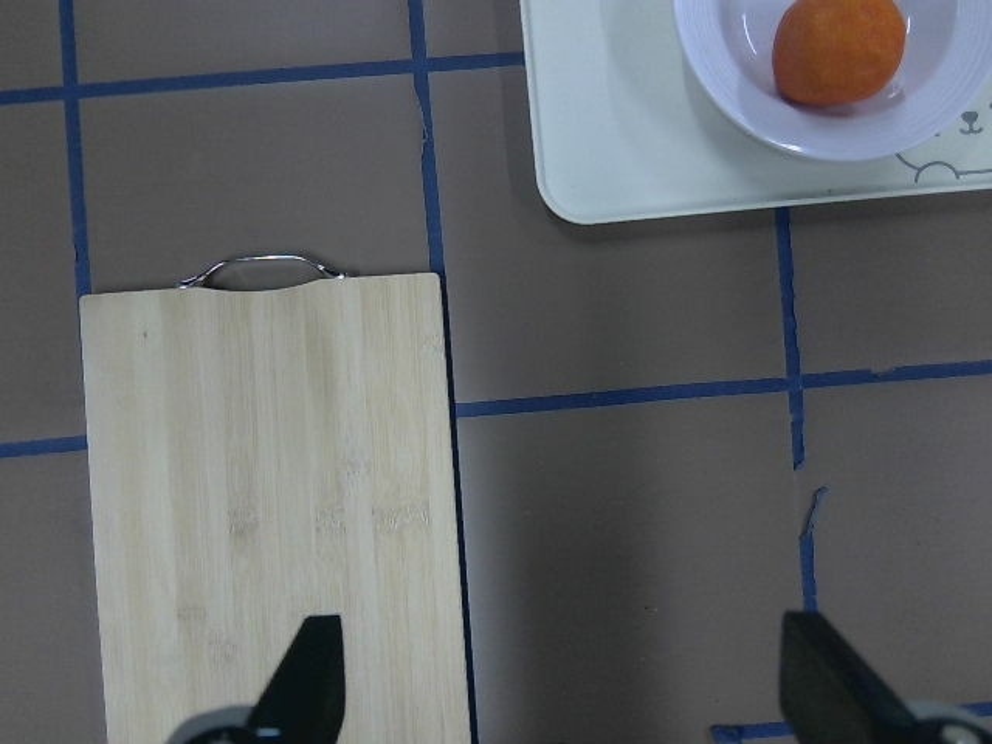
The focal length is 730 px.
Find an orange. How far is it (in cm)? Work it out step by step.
Location: (839, 47)
Opposite edges: (774, 53), (902, 53)
Size in pixels = 902 − 774 = 128 px
Actual size ≈ 7.5 cm
Depth = focal length × actual size / size in pixels = 730 × 7.5 / 128 = 42.8 cm
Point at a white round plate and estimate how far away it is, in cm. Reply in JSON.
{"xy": [729, 34], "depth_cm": 50.3}
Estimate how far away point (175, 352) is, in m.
0.492
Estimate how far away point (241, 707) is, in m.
0.468
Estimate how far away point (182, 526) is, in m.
0.490
